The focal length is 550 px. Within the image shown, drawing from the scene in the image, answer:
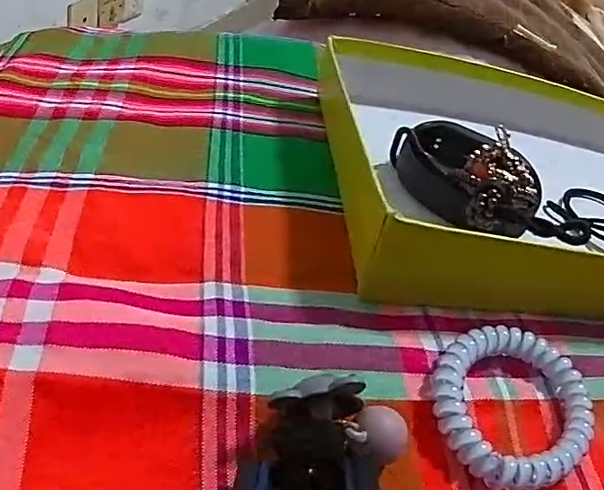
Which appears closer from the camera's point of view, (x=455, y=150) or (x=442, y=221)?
(x=442, y=221)

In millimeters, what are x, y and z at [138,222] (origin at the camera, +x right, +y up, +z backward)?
(-55, 9, -182)

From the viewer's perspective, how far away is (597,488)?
0.439ft

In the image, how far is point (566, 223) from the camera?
226 millimetres

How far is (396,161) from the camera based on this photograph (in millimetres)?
232

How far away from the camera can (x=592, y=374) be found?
6.55 inches

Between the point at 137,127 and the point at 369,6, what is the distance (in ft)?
0.91

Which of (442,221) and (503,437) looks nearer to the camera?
(503,437)

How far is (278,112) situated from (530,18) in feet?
1.16

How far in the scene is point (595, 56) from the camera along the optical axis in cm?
55.7

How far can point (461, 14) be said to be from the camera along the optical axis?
42.0 cm

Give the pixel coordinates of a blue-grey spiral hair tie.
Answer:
(518, 474)

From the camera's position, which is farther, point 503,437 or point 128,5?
point 128,5

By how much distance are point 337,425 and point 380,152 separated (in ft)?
0.50

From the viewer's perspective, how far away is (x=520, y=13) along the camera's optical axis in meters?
0.47

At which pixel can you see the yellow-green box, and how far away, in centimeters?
(581, 279), 17.0 centimeters

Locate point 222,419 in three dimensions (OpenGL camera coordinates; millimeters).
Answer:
(-20, -43, -132)

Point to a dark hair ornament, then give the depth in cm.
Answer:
(311, 468), 11.5 cm

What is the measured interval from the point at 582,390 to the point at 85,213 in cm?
17.3

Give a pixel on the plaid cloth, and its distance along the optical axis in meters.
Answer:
[42, 252], 0.163 meters

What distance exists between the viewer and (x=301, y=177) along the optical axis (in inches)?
8.69
